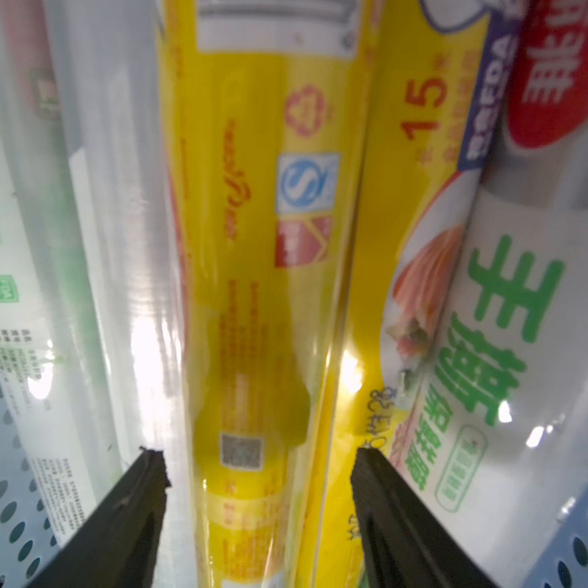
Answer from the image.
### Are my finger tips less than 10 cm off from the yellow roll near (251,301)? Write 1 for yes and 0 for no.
1

